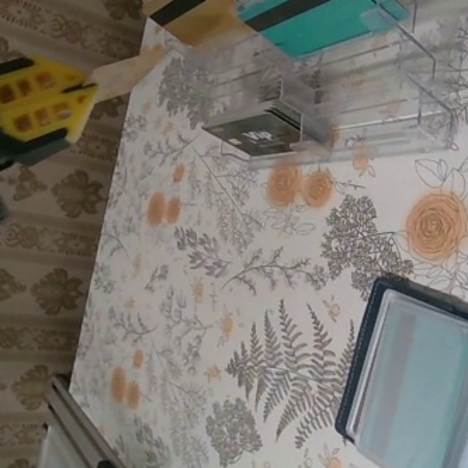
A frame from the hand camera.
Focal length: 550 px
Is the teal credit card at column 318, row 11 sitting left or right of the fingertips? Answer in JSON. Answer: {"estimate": "right"}
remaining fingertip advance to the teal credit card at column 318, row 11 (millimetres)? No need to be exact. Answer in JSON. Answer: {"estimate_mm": 265}
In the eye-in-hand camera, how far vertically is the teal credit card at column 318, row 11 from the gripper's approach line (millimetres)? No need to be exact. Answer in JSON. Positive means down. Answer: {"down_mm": -54}
